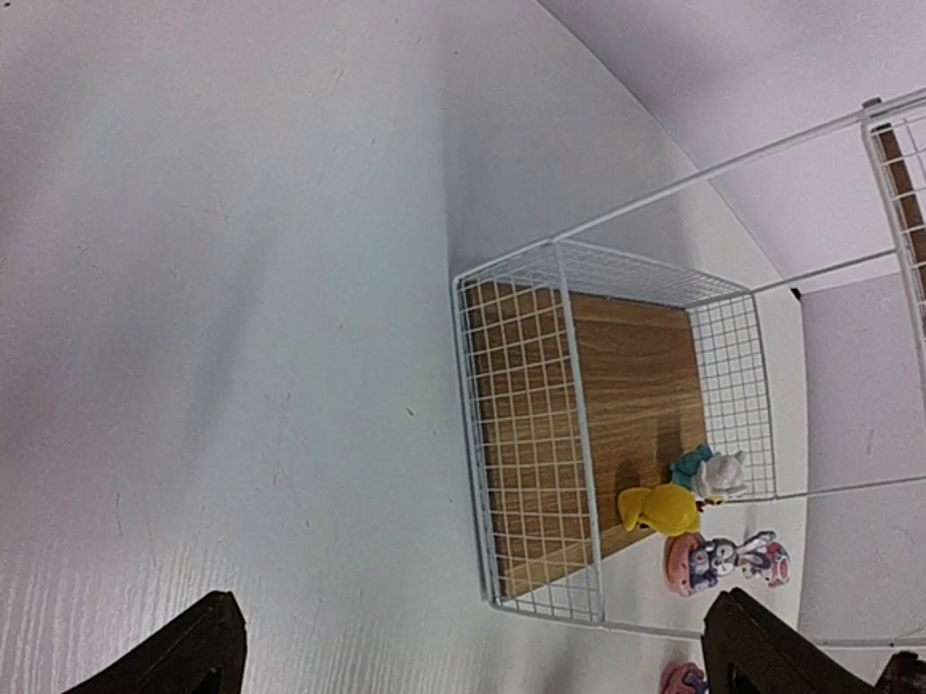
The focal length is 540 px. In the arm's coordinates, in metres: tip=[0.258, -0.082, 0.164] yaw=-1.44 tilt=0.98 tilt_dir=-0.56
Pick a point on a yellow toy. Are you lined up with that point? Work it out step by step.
Yellow toy: at (663, 508)
Spot straight below the gripper: (215, 542)
Offset right in the picture: about 0.278 m
Offset up in the picture: about 0.012 m
Picture right, in the arm's axes = (cos(yaw), sin(yaw)) = (cos(-1.44), sin(-1.44)) = (0.130, -0.991)
Picture up, in the arm's axes = (-sin(yaw), cos(yaw)) = (0.991, 0.130)
Move = offset right * picture right + offset up * picture up = 0.278 * (0.130, -0.991) + 0.012 * (0.991, 0.130) = (0.048, -0.274) m
New position = tip + move = (0.258, -0.082) + (0.048, -0.274) = (0.306, -0.356) m
Length of the move = sqrt(0.048^2 + (-0.274)^2) = 0.278 m
Lined up (within 0.02 m)? 0.278 >= 0.02, so no
